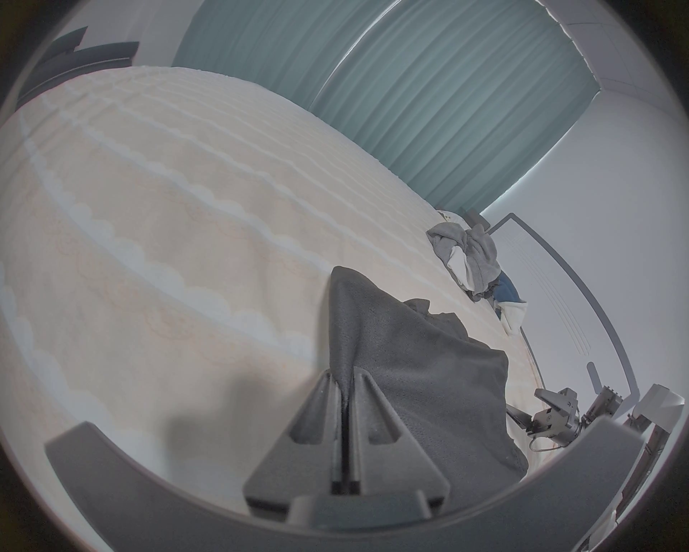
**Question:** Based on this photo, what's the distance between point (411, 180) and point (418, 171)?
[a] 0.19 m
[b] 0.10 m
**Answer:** [b]

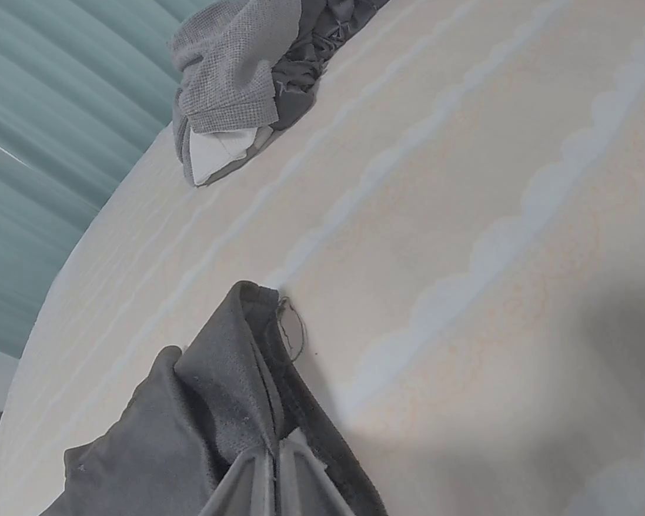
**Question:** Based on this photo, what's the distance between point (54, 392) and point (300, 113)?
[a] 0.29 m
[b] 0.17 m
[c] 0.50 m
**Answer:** [c]

